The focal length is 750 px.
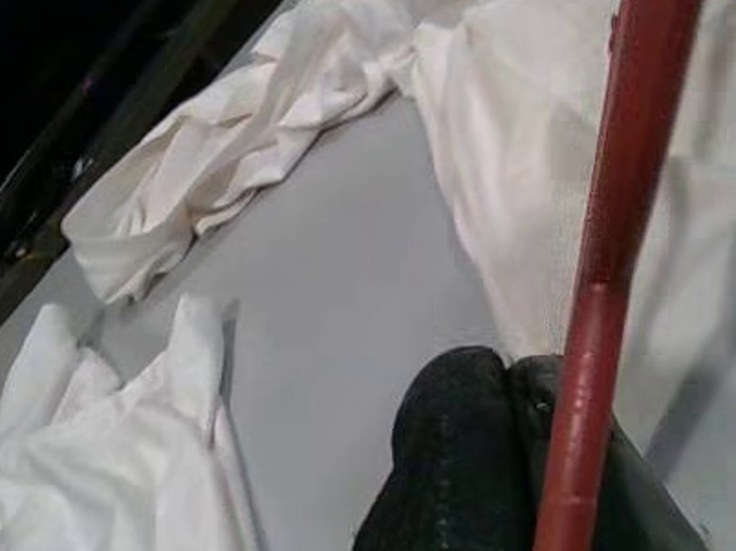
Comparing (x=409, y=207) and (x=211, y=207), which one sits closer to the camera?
(x=409, y=207)

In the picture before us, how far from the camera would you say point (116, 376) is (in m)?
0.429

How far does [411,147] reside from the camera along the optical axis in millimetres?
336

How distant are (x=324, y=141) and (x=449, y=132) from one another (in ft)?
0.535

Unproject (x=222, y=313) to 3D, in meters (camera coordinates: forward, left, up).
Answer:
(0.384, 0.072, -0.020)

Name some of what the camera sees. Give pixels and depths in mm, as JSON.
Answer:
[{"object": "red rod", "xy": [603, 326], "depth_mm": 58}]

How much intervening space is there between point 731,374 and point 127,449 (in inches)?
10.02

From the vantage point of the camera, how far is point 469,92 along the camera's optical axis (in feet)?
0.888

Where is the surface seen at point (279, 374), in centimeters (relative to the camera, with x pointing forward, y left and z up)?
(30.4, 3.5, -4.0)

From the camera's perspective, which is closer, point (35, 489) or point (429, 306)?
point (429, 306)

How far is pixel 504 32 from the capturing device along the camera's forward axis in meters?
0.274

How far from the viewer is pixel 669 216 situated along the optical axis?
0.194 metres

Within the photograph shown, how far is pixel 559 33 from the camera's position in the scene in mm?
251

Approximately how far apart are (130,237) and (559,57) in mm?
314

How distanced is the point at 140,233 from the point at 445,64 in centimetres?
24.2

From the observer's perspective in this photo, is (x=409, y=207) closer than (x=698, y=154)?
No

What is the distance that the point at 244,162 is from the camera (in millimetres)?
457

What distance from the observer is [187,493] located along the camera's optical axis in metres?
0.274
